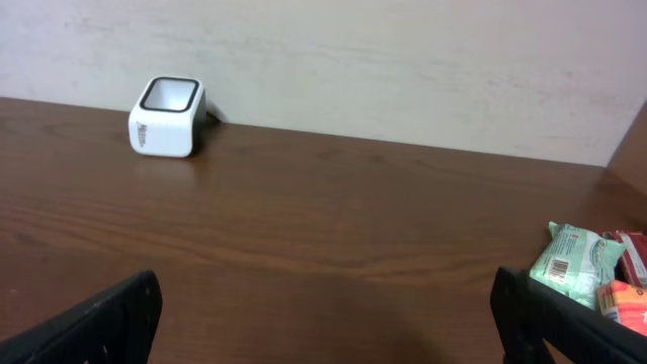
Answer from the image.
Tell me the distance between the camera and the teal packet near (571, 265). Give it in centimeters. 33.3
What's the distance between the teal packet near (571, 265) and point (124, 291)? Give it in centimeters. 40.2
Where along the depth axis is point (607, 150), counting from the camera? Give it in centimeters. 61.8
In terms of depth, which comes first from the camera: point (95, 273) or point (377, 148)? point (95, 273)
